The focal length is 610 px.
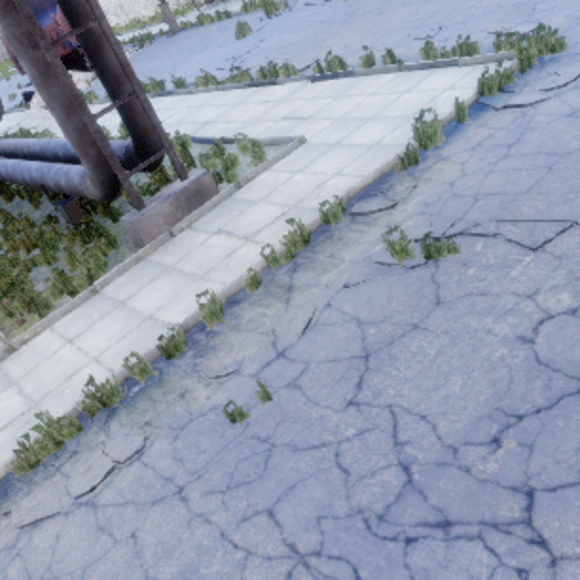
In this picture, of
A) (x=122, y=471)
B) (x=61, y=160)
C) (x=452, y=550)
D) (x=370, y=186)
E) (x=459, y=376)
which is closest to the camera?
(x=452, y=550)

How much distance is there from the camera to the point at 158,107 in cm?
2160

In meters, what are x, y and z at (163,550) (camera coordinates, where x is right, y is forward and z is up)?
(-1.12, 5.06, -2.31)

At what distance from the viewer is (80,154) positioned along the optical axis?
11.0 metres

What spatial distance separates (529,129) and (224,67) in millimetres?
15163

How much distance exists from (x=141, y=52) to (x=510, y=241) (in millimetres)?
32814

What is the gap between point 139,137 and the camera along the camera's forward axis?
11.5 meters

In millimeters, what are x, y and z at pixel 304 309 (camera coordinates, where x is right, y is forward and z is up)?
(177, 7312, -287)

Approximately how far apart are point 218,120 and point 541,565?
49.0ft

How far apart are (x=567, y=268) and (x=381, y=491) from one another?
3.14 m

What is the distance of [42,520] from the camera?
604 cm

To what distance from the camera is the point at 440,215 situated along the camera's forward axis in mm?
8140

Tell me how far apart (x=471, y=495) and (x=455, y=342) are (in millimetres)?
1886

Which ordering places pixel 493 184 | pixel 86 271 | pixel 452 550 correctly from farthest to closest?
1. pixel 86 271
2. pixel 493 184
3. pixel 452 550

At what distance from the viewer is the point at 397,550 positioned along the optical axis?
4180 mm

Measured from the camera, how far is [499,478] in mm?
4381

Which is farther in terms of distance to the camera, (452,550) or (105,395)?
(105,395)

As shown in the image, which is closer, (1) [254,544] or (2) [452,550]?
(2) [452,550]

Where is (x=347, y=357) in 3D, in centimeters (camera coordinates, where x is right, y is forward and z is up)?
(62, 638, -75)

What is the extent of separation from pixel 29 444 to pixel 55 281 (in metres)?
4.71

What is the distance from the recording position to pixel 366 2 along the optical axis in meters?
21.7

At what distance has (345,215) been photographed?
925 centimetres

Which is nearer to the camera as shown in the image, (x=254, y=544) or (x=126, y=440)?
(x=254, y=544)
